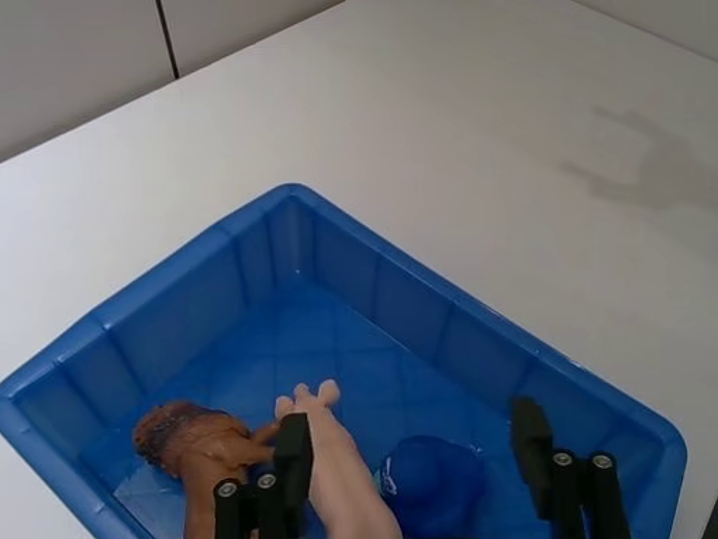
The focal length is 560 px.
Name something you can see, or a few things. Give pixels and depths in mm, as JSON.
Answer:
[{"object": "pink doll", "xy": [342, 466], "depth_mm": 254}, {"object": "brown doll", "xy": [196, 451], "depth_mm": 256}]

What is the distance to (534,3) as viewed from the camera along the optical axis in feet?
2.031

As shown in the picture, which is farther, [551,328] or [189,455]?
[551,328]

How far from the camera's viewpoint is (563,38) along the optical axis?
1.874 ft

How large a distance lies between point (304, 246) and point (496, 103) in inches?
10.26

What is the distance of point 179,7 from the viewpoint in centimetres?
46.4

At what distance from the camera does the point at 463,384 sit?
31.0cm

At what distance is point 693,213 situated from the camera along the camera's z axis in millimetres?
417

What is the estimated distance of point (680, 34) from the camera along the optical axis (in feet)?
1.868

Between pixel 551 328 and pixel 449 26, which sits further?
pixel 449 26

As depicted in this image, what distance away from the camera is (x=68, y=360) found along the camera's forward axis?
247 mm

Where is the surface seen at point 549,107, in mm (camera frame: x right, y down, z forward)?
(176, -149, 493)

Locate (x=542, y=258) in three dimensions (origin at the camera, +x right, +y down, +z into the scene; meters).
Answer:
(0.129, -0.008, 0.382)

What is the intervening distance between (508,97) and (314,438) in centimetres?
36.8

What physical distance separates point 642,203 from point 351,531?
0.335m

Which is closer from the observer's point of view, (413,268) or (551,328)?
(413,268)

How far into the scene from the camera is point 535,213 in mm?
409

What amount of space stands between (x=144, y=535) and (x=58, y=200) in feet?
0.884
